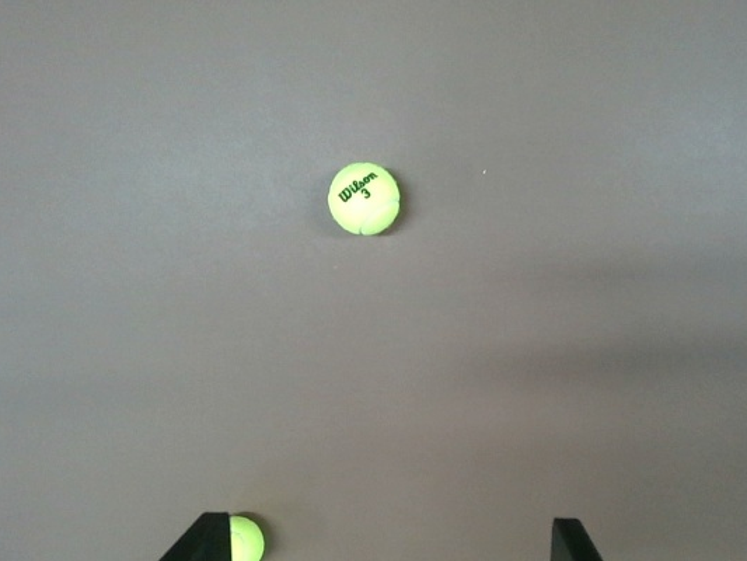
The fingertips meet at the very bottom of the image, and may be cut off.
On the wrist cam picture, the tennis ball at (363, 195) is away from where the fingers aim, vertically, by 0.167 metres up.
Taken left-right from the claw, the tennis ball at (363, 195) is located 0.048 metres left.
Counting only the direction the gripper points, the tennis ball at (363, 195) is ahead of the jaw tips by 0.352 metres.
